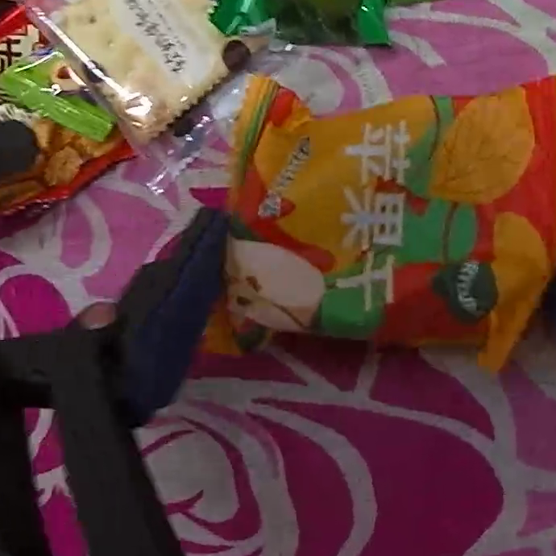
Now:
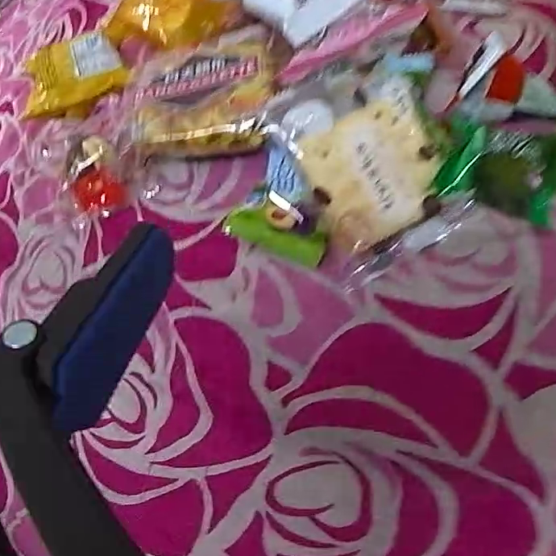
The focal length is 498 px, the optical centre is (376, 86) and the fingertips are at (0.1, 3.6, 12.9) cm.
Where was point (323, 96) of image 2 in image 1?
out of view
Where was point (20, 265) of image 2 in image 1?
out of view
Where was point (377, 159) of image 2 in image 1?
[155, 10]
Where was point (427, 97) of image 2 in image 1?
out of view
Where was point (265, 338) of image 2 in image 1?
[80, 282]
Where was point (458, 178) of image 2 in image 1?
[247, 1]
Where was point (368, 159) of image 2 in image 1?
[144, 13]
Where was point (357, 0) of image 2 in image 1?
out of view
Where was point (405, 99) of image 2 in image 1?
out of view
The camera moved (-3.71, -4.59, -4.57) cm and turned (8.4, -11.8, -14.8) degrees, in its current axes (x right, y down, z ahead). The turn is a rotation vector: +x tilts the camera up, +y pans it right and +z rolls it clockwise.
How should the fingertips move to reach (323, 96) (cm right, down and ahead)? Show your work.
In image 1: out of view, so can't triangulate
Estimated depth ≈ 21.1 cm
Right of the camera = (x - centre x) × depth / focal length = (323 - 376) × 21.1 / 498 = -2.2 cm
Down from the camera = (y - centre y) × depth / focal length = (96 - 86) × 21.1 / 498 = 0.4 cm
From the fingertips = (right, down, depth) - fingertips = (-2.2, 0.4, 21.1) - (0.1, 3.6, 12.9) = (-2.3, -3.2, 8.2) cm
Between the fingers? no
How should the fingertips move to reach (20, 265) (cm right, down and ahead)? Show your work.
In image 1: out of view, so can't triangulate
Estimated depth ≈ 22.7 cm
Right of the camera ≈ -21.4 cm
Down from the camera ≈ 10.7 cm
From the fingertips = (right, down, depth) - fingertips = (-21.4, 10.7, 22.7) - (0.1, 3.6, 12.9) = (-21.5, 7.1, 9.8) cm
Between the fingers? no
